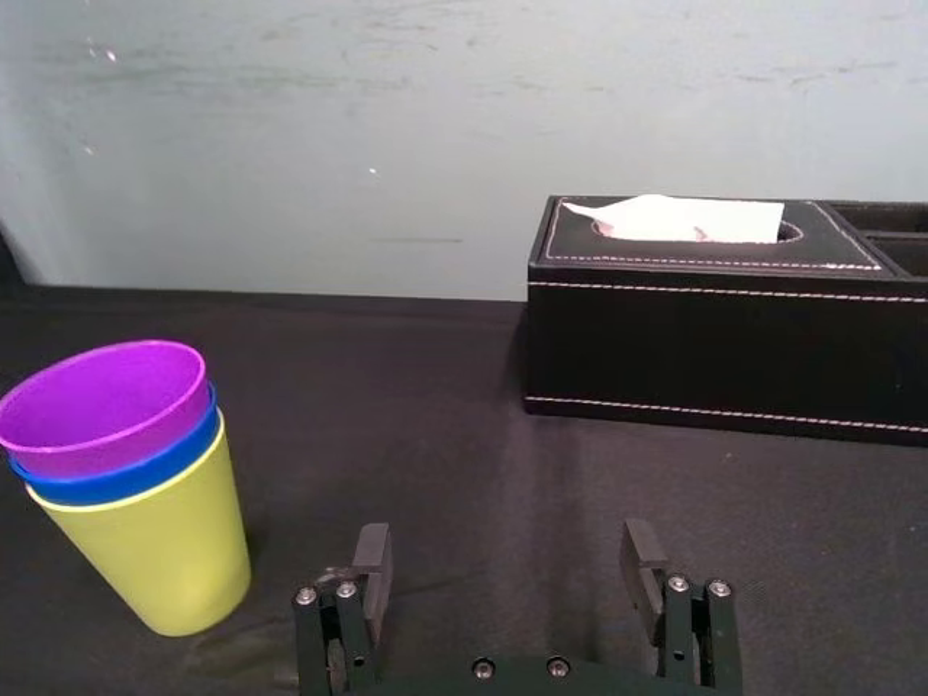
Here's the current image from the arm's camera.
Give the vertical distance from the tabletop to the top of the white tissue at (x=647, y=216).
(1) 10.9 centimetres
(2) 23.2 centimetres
(1) 10.9 centimetres
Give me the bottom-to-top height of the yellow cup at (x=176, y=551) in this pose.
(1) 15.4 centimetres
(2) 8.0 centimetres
(2) 8.0 centimetres
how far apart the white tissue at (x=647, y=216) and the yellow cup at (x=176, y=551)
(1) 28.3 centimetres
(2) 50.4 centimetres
(1) 28.3 centimetres
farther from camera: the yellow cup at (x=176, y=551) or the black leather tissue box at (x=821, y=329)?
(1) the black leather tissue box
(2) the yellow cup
(1) the black leather tissue box
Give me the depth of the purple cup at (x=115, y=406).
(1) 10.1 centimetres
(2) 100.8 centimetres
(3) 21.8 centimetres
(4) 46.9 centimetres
(3) 21.8 centimetres
